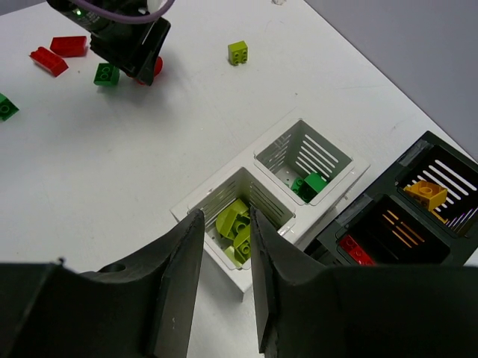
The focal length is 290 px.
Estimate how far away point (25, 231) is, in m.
0.414
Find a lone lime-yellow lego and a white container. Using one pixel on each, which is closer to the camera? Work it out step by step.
Lone lime-yellow lego: at (238, 52), depth ≈ 52.9 cm
White container: at (279, 136), depth ≈ 32.4 cm
Comparison: 32.4 < 52.9
Closer to the camera: white container
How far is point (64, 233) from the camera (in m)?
0.412
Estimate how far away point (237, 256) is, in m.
0.328
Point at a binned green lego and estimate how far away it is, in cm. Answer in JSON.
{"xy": [310, 183], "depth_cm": 36.2}
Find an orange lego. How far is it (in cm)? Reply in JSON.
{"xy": [426, 194], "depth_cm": 34.3}
